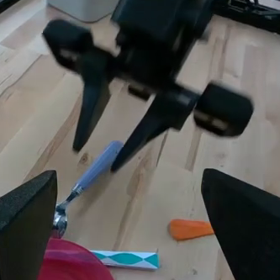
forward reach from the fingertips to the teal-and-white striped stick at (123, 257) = 10 centimeters
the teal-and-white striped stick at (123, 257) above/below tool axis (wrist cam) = Down: 14 centimeters
